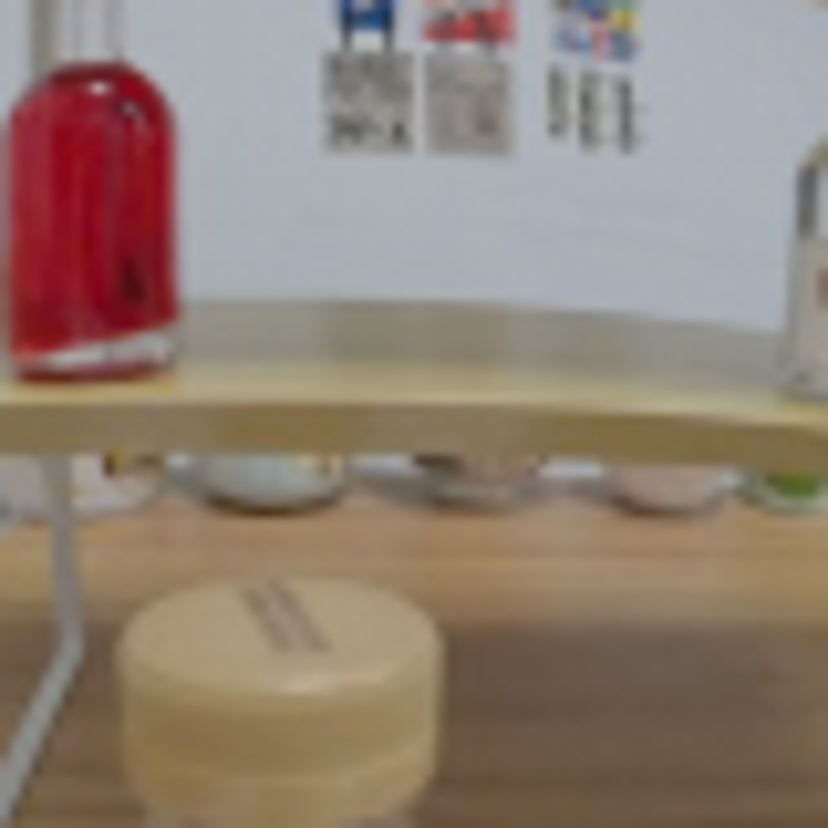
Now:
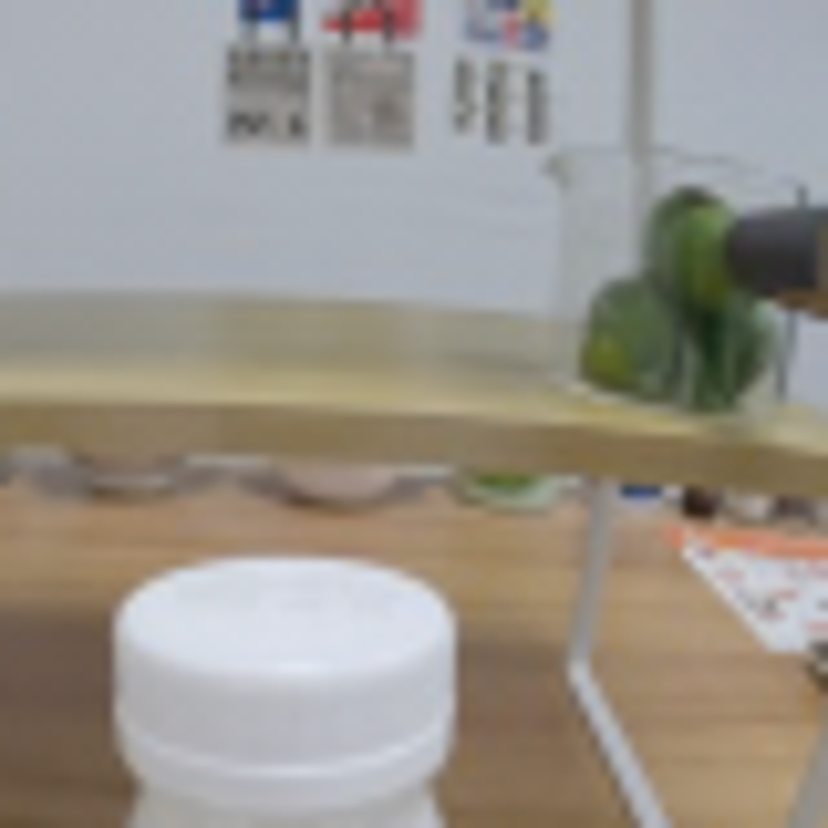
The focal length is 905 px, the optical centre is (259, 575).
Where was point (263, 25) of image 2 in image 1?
[360, 33]
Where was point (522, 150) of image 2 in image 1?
[615, 158]
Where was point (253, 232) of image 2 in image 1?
[358, 239]
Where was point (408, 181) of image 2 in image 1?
[509, 187]
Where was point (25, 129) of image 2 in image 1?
hidden
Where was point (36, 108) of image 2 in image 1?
hidden
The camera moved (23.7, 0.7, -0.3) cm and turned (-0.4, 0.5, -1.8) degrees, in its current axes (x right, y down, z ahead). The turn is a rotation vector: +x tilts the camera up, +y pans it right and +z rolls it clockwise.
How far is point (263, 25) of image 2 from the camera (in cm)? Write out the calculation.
In image 1: (360, 33)
Lens distortion: too large to triangulate
Estimated depth ≈ 169.5 cm
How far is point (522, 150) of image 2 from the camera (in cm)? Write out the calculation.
In image 1: (615, 158)
Lens distortion: too large to triangulate
Estimated depth ≈ 177.1 cm
